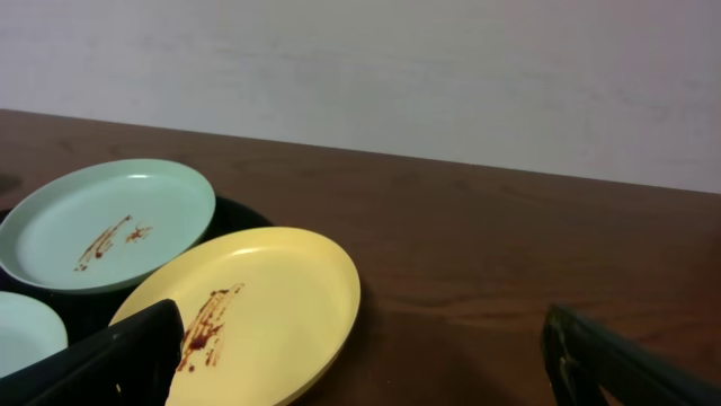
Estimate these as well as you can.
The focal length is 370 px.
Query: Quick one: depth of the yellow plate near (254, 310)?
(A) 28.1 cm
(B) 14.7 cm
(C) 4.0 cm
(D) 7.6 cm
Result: (A) 28.1 cm
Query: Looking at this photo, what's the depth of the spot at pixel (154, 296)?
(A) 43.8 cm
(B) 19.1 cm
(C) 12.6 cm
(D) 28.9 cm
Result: (D) 28.9 cm
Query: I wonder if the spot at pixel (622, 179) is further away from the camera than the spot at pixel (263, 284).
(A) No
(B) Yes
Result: (B) Yes
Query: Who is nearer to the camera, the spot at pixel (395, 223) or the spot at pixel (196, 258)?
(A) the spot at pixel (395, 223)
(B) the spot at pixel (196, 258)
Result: (B) the spot at pixel (196, 258)
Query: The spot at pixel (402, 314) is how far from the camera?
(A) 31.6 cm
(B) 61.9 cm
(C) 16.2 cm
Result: (A) 31.6 cm
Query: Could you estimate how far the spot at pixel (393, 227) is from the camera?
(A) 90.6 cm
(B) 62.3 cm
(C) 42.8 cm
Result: (C) 42.8 cm
